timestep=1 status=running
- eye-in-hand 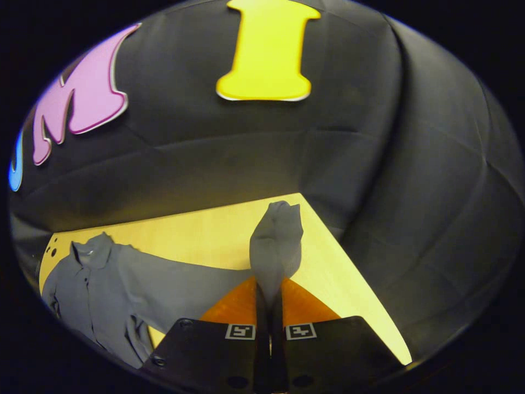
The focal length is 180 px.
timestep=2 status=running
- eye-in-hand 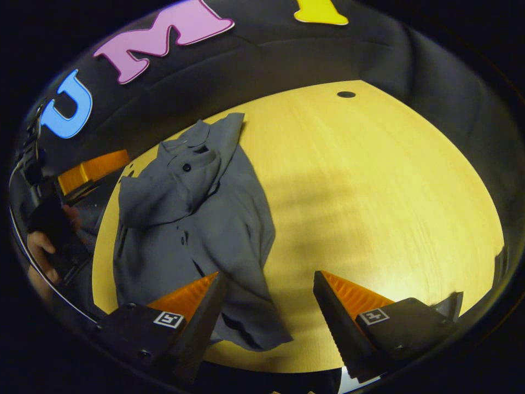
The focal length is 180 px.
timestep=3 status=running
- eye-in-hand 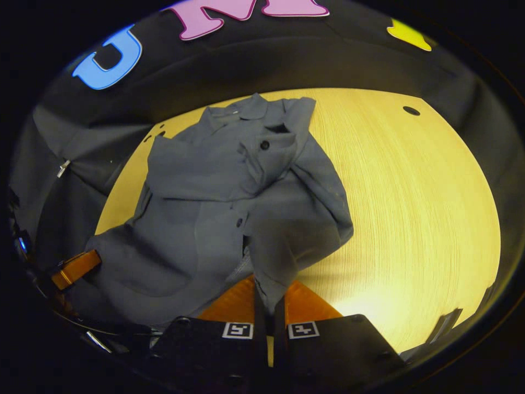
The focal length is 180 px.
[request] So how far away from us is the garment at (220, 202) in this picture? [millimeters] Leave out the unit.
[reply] 278
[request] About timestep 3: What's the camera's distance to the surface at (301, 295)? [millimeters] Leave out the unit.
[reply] 99
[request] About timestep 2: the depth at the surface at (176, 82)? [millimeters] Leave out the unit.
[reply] 358
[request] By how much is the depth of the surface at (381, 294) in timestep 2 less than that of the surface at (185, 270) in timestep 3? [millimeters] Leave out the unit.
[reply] 97
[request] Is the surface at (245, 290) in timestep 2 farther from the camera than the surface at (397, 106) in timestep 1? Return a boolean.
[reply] false
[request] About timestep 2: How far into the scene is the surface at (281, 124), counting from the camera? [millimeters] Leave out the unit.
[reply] 378
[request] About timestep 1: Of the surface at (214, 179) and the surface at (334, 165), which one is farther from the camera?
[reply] surface at (334, 165)
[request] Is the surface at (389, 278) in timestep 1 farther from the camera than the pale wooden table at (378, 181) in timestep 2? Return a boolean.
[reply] true
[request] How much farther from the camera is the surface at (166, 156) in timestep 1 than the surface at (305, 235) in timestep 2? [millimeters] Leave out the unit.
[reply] 83
